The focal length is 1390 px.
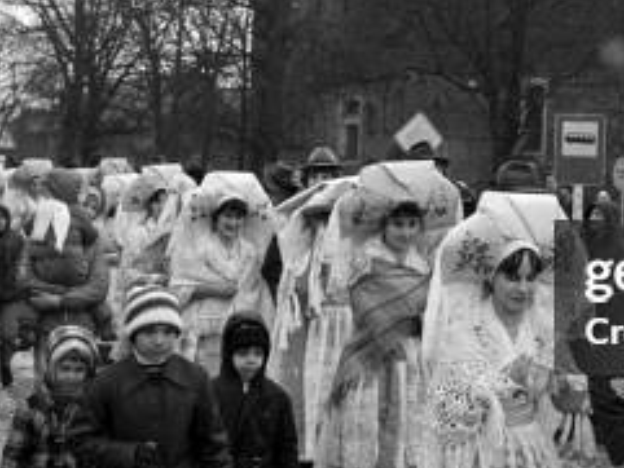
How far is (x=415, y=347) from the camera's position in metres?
7.23

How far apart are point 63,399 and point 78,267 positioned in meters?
4.68

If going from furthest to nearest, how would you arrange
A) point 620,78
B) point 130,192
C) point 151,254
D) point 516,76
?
point 620,78 > point 516,76 > point 130,192 > point 151,254

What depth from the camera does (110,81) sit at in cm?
5864

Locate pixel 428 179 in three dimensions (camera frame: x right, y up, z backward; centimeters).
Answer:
(60, 28, -716)

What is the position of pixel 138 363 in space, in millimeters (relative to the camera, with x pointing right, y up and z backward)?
(-705, -524, -5825)

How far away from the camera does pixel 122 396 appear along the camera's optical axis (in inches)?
225

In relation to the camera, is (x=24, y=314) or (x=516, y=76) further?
(x=516, y=76)

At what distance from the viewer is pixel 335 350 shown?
817 cm

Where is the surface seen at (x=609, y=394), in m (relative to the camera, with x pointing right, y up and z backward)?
(1.15, -0.62, -5.37)

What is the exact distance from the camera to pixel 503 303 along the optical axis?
5707 millimetres

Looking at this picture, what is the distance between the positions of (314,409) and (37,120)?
66.5 metres

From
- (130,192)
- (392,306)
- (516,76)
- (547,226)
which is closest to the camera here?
(547,226)

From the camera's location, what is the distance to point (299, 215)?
863 cm

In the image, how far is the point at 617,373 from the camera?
18.0 ft

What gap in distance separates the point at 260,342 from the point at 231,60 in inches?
971

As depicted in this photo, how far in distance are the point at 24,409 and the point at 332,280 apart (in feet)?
5.72

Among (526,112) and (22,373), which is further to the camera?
(526,112)

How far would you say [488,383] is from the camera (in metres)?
5.58

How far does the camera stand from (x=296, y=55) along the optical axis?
1280 inches

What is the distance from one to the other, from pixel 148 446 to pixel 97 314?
535 centimetres

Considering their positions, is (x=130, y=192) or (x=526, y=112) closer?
(x=130, y=192)

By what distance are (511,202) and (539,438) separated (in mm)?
961
